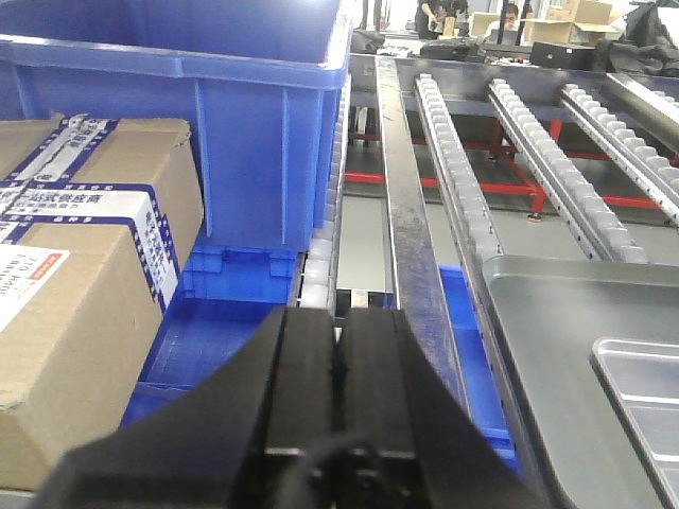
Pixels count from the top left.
The distance from the camera to the spot at (435, 450) comes out to 7.1 cm.
The camera sees the spot at (440, 346) at a depth of 38.1 cm.
Between the carton located at (74, 275) and the spot at (538, 286), the one more in the foreground is the carton located at (74, 275).
